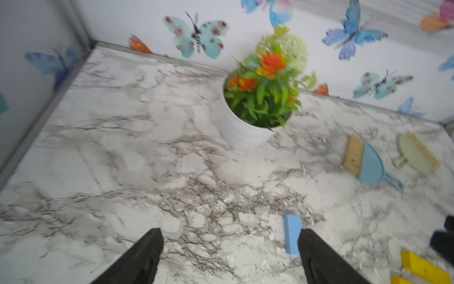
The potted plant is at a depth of 0.182 meters.
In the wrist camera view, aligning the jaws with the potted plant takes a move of 0.037 meters to the right and 0.055 meters up.
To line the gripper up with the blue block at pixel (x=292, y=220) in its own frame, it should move 0.117 meters to the right and 0.162 meters down.
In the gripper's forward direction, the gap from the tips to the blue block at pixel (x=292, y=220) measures 0.142 meters.
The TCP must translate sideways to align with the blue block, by 0.117 meters to the right.
